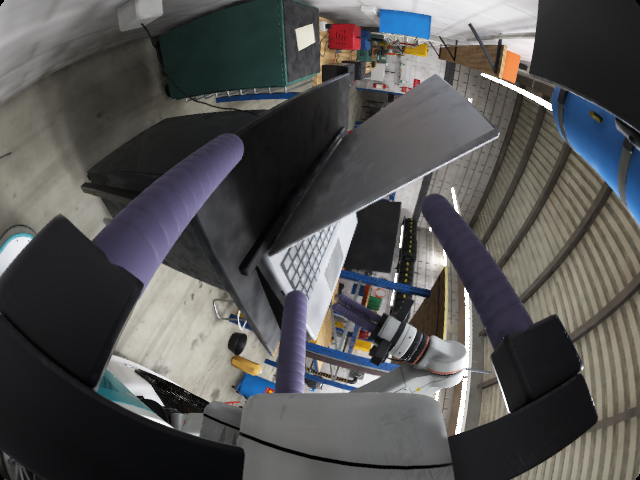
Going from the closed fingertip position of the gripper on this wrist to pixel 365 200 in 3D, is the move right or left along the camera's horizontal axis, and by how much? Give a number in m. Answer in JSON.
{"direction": "right", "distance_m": 0.037}

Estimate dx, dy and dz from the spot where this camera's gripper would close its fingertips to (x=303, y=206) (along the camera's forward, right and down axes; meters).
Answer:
(0.196, -0.024, -0.037)

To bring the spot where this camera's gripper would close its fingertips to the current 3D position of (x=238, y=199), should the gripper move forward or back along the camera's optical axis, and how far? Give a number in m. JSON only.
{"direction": "forward", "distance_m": 0.101}

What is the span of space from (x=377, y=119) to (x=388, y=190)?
0.314 m

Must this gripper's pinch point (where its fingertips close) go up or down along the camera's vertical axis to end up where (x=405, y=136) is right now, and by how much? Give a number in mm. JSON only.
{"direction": "up", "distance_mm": 101}

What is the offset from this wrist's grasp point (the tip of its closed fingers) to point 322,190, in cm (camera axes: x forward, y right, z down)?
(18.0, 0.3, -5.7)

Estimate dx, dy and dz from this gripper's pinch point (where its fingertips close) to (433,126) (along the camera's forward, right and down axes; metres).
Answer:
(0.052, 0.107, -0.098)

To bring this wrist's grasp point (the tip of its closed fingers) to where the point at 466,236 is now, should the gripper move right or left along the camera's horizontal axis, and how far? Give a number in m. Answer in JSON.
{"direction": "right", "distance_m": 0.062}

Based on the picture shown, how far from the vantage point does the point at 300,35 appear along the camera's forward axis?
0.852 m

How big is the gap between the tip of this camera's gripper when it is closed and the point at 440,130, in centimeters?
13.9

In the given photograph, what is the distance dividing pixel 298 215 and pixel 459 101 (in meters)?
0.244

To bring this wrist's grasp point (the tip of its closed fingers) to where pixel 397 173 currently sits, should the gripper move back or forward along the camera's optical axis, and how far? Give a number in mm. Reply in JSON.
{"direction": "forward", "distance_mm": 41}

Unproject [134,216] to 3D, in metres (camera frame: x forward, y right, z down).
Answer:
(0.042, -0.041, -0.005)

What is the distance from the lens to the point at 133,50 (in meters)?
0.760

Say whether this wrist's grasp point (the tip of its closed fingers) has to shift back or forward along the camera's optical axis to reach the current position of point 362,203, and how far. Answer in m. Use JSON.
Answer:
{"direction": "forward", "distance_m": 0.056}

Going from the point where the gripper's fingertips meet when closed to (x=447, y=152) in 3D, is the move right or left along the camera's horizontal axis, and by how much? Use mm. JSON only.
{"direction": "right", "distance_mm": 89}

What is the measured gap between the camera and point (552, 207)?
3.330 m

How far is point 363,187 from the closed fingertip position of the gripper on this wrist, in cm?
9.3

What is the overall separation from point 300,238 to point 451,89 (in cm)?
26.9

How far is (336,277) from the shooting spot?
57.8 centimetres
